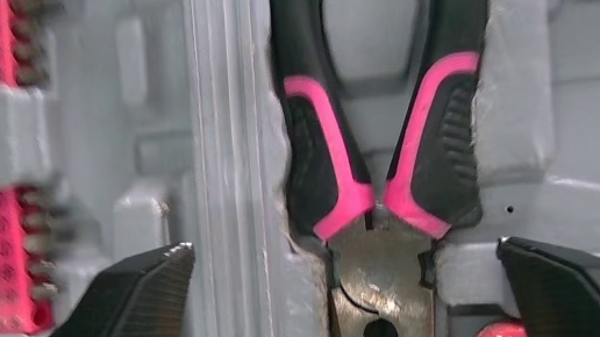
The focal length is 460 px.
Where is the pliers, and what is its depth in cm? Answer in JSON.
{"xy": [383, 296], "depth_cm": 12.0}
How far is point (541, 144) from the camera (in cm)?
11.7
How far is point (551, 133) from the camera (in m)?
0.116
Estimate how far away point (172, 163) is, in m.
0.141
